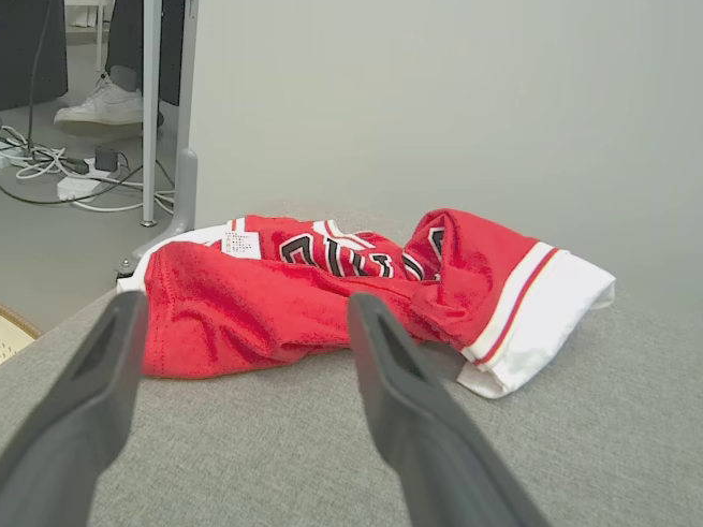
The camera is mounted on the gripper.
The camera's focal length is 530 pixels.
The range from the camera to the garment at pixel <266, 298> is 29.5 centimetres.
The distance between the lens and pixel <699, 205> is 72.8 centimetres.
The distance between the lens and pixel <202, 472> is 23.5 centimetres.
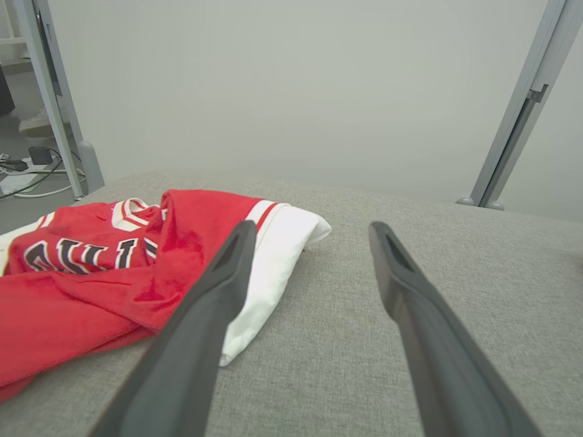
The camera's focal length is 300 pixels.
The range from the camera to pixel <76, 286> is 19.6 centimetres.
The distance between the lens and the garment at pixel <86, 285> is 19.6 centimetres.
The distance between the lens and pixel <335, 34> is 54.0 centimetres.
